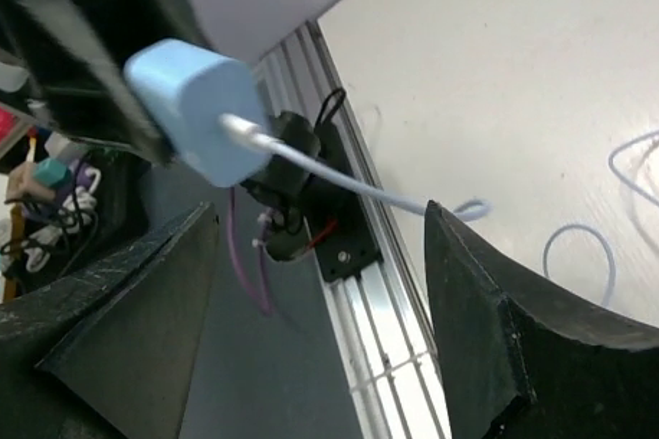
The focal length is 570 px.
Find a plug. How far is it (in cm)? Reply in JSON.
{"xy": [194, 110], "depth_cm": 17.8}
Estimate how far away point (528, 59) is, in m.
0.576
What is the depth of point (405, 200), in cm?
54.0
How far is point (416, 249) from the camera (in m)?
0.560
